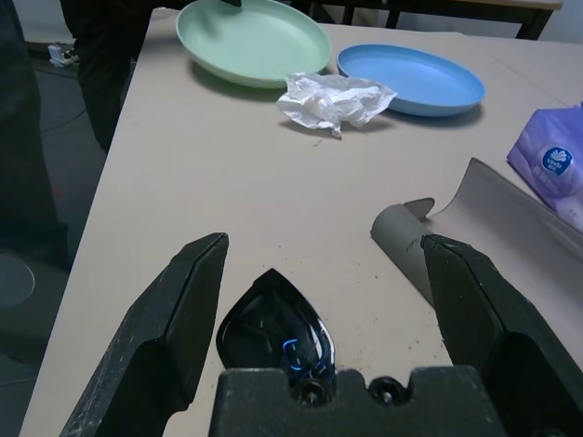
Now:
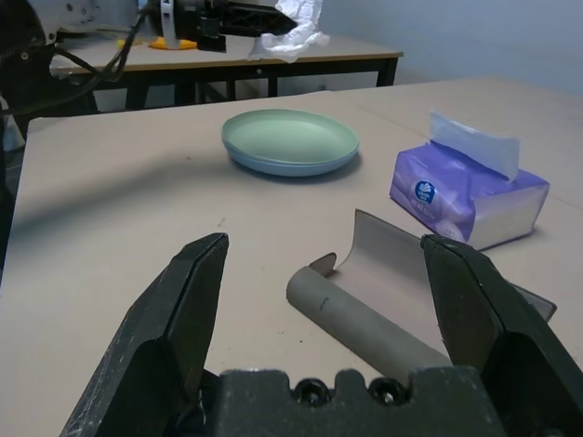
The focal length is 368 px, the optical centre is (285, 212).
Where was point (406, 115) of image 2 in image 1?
[548, 77]
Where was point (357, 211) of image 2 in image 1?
[473, 160]
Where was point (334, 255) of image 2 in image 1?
[432, 200]
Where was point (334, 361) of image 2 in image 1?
[407, 305]
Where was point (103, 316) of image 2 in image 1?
[191, 201]
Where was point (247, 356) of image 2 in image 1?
[320, 275]
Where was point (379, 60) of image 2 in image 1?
[528, 10]
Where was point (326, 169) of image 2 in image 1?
[441, 114]
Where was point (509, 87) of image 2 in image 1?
out of view
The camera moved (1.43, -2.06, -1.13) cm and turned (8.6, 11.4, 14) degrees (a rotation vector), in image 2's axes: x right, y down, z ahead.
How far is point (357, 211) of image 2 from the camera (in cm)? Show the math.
Match in image 1: (473, 160)
Lens distortion: small
Corrected for the turn = (473, 160) rotated by (-8.6, -11.4, -14) degrees = (377, 185)
Shift in y = 185 - 211 = -26 px
Pixels from centre = 185 - 212 = -27 px
Depth = (focal length · move down - pixels from centre · move ahead) / shift = (368 · (-2.06) - (-27) · (-1.13)) / (-26) = (-758.08 - 30.51) / (-26) = -788.59 / (-26) = 30.3 cm
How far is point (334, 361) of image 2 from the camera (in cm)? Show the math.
Match in image 1: (407, 305)
Lens distortion: small
Corrected for the turn = (407, 305) rotated by (-8.6, -11.4, -14) degrees = (359, 336)
Shift in x = 359 - 334 = 25 px
Pixels from centre = 359 - 285 = 74 px
Depth = (focal length · move right - pixels from centre · move ahead) / shift = (368 · 1.43 - 74 · (-1.13)) / 25 = (526.24 - (-83.62)) / 25 = 609.86 / 25 = 24.4 cm
